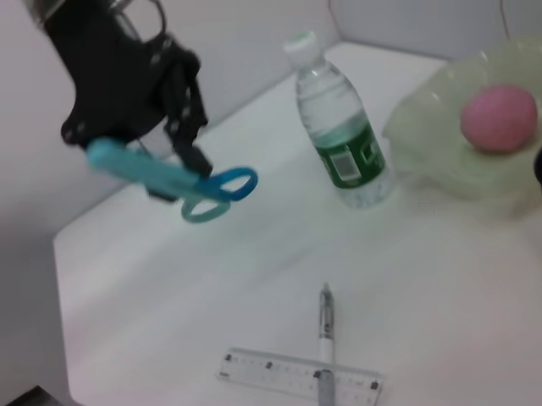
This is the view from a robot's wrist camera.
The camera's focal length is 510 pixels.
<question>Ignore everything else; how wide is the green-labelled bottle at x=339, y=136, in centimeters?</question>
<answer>Around 5.9 centimeters, I'd say.</answer>
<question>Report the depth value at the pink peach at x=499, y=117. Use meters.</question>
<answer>Its depth is about 0.469 meters.</answer>
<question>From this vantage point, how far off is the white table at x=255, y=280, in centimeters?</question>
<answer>The camera is 52.2 centimeters from the white table at x=255, y=280.</answer>
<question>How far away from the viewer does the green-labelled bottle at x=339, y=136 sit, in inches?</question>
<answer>About 19.0 inches from the camera.</answer>
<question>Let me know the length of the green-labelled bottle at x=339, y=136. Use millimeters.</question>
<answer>I make the green-labelled bottle at x=339, y=136 about 183 millimeters.</answer>
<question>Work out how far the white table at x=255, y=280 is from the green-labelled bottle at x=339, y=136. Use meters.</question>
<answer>Close to 0.168 meters.</answer>
